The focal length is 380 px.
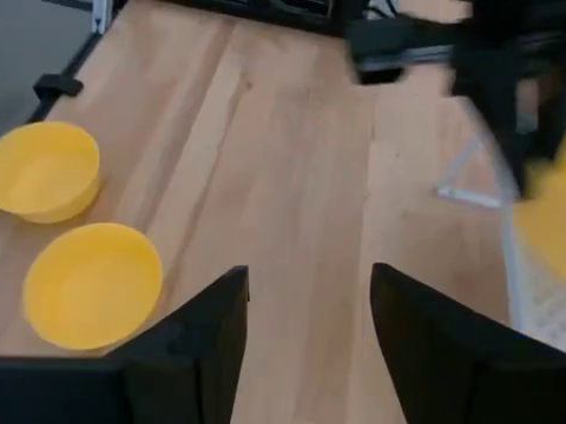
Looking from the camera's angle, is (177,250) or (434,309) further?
(177,250)

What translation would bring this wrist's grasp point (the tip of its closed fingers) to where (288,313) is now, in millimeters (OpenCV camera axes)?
(-2, 84, 276)

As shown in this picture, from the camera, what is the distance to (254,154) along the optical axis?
0.486 meters

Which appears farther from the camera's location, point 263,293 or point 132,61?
point 132,61

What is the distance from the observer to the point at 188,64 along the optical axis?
558 millimetres

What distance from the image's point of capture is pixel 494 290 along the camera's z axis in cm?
42.7

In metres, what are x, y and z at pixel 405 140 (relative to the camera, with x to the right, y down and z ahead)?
(0.166, -0.097, 0.528)

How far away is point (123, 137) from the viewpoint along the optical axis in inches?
18.72

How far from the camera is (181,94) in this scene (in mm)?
524

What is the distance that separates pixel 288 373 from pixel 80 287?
0.718 feet

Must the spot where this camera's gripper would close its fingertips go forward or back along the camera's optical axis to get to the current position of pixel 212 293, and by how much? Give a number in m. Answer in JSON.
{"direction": "back", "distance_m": 0.026}

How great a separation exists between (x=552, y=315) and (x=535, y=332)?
0.070 feet

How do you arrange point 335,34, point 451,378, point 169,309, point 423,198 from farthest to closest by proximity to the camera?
point 335,34, point 423,198, point 169,309, point 451,378

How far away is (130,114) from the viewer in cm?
49.5

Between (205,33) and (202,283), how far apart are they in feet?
1.357

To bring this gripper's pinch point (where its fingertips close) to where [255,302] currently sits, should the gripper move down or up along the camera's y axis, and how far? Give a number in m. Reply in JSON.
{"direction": "down", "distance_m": 0.072}

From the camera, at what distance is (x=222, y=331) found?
0.071 metres

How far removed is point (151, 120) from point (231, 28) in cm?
22.9

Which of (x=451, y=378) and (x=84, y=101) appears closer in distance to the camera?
(x=451, y=378)

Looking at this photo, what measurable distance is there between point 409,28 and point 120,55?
48.2 cm

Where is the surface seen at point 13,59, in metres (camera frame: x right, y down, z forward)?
(-1.164, -0.659, 1.596)

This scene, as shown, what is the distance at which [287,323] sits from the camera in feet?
1.248

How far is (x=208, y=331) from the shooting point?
0.216ft

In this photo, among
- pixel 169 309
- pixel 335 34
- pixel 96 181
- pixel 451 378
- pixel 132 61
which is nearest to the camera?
pixel 451 378

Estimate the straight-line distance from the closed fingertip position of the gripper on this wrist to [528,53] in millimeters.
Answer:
172

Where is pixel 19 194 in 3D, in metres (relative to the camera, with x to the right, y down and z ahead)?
(-0.291, -0.019, 0.408)

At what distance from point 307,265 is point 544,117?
265 millimetres
